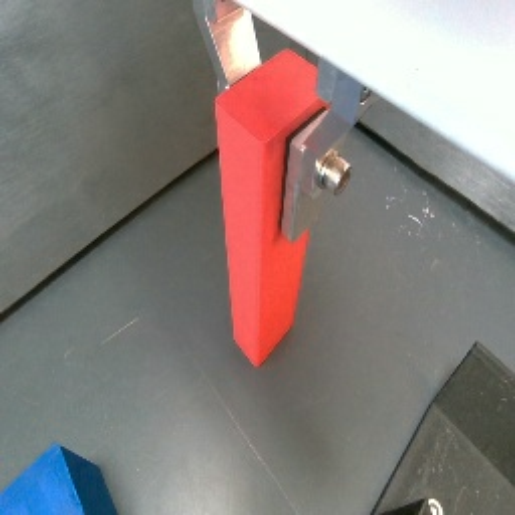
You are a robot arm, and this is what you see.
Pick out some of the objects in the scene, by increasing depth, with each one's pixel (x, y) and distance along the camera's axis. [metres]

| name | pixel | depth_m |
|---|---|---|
| blue block | [59, 481] | 0.149 |
| black plastic part | [461, 453] | 0.192 |

